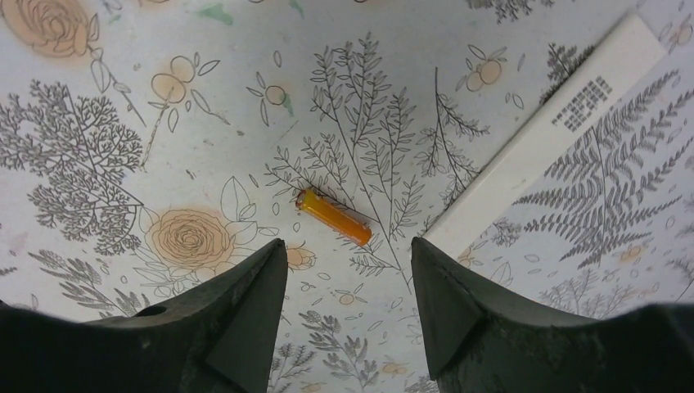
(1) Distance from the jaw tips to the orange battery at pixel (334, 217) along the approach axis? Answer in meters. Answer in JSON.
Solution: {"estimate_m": 0.025}
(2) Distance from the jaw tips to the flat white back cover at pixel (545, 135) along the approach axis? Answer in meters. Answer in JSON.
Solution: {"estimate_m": 0.052}
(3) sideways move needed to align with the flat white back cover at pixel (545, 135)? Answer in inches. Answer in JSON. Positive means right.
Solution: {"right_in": 3.8}
